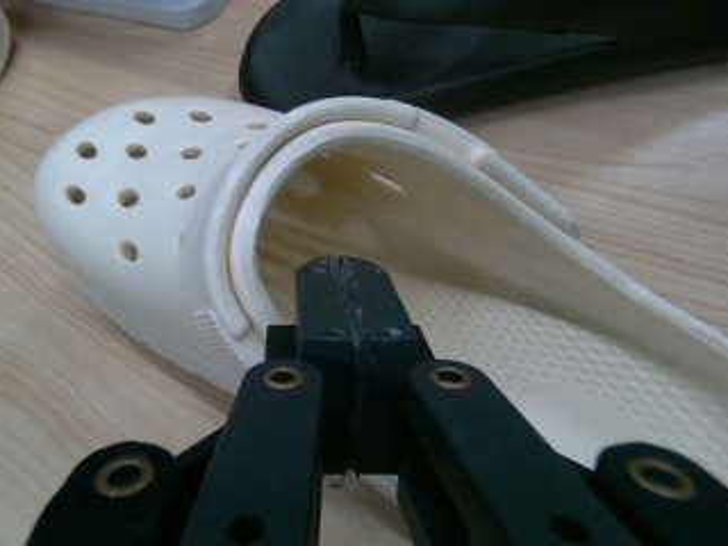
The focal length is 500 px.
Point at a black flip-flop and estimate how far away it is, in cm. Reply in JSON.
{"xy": [453, 55], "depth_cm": 22.3}
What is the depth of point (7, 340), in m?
0.229
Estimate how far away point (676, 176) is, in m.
0.198
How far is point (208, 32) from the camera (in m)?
0.295
